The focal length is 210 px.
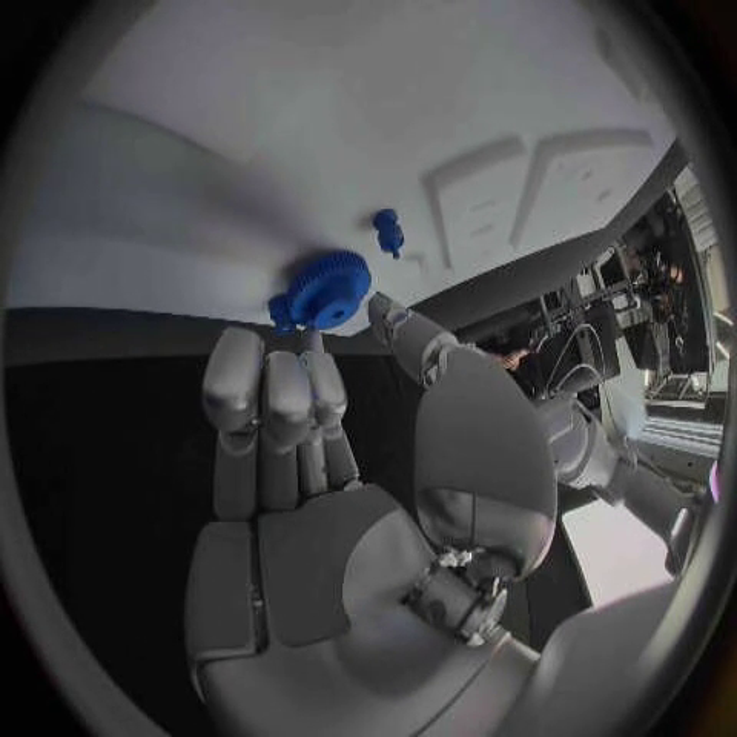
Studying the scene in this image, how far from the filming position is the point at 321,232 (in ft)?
0.344

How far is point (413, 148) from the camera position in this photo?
0.068 metres

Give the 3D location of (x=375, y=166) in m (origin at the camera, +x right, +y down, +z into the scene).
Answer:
(0.006, -0.070, 0.074)

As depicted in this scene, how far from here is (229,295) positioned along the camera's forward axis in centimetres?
12.2

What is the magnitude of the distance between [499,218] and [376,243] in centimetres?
9.0

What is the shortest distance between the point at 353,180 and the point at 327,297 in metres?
0.061

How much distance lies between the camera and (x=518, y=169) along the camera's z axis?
73mm

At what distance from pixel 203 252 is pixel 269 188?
0.046 metres

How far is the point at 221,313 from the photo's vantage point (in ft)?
0.446

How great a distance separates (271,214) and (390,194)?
0.195 ft

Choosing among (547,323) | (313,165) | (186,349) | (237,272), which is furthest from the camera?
(547,323)

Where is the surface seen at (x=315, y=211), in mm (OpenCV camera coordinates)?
(-23, -61, 89)

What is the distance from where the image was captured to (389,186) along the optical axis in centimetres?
8.7

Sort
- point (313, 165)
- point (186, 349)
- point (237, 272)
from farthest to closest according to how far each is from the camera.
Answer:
point (186, 349) → point (237, 272) → point (313, 165)

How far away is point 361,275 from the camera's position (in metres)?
0.133

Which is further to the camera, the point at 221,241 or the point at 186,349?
the point at 186,349

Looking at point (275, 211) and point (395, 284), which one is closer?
point (275, 211)

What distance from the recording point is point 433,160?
0.245 feet

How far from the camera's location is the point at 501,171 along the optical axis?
0.242 ft

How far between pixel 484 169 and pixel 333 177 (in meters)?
0.073

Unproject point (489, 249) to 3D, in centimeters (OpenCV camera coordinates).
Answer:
(11.4, -8.5, 15.5)

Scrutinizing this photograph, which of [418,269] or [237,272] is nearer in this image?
[237,272]
